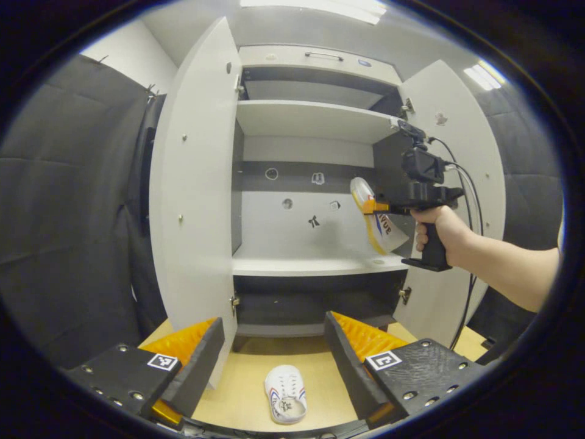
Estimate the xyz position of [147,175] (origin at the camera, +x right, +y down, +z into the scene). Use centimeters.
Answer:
(-72.4, -25.6, 75.7)

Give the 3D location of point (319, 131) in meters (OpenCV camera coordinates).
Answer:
(0.099, -0.341, 0.600)

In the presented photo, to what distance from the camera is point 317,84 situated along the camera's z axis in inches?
19.15

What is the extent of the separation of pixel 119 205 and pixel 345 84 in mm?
1118

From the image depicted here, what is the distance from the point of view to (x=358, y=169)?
27.56 inches

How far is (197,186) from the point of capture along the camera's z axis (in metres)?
0.225

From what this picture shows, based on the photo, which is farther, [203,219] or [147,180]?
[147,180]

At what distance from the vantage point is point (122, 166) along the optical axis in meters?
0.654

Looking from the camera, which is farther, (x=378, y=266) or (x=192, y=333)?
(x=378, y=266)

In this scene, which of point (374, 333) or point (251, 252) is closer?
point (374, 333)

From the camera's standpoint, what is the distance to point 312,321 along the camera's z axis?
1.612ft

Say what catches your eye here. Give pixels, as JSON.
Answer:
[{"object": "floor", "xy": [244, 384]}]

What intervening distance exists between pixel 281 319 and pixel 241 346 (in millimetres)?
168

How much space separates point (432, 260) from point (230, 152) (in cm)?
44.4

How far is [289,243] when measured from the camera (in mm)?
714

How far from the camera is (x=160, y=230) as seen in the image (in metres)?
0.146

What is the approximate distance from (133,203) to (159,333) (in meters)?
0.708

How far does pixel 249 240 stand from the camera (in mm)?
699
